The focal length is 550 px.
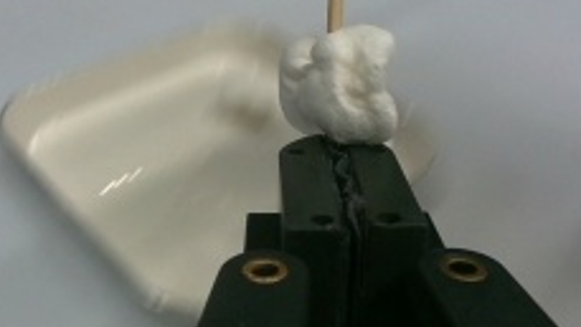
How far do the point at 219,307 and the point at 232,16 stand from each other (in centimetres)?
30.9

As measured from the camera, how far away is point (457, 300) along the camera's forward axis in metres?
0.068

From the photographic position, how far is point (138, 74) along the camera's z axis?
0.911 feet

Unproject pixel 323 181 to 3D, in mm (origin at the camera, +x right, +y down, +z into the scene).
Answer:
(6, 3, 94)

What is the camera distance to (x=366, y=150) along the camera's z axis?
0.347ft

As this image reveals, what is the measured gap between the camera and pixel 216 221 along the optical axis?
0.218 m

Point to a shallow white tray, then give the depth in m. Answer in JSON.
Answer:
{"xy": [120, 153], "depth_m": 0.242}

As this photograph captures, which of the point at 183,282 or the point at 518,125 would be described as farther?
the point at 518,125

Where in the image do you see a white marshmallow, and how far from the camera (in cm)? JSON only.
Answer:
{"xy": [341, 82], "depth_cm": 11.0}

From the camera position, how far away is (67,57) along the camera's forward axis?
297mm

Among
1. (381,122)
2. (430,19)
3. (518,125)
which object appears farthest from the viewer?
(430,19)

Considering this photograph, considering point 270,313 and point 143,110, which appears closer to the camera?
point 270,313

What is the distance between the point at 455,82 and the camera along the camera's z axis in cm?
32.2

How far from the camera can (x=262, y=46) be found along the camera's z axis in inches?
11.93

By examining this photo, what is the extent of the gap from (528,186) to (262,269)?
21.8 centimetres

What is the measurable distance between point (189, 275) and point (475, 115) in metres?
0.183

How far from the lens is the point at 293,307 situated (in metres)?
0.066

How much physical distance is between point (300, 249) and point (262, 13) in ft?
0.987

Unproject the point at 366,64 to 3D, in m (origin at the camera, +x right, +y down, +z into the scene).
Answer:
(0.015, -0.020, 0.110)
